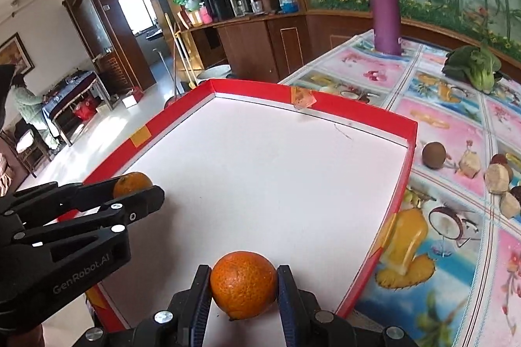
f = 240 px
Question: How wide is the smooth round orange at (243, 279), so I know how far to open the claw?
(1) 3.1 centimeters
(2) 7.6 centimeters
(3) 4.8 centimeters
(4) 12.1 centimeters
Answer: 1

Question: What's the camera depth reading for the smooth round orange at (243, 279)?
(1) 20.8 centimeters
(2) 87.4 centimeters
(3) 42.7 centimeters
(4) 10.2 centimeters
Answer: 4

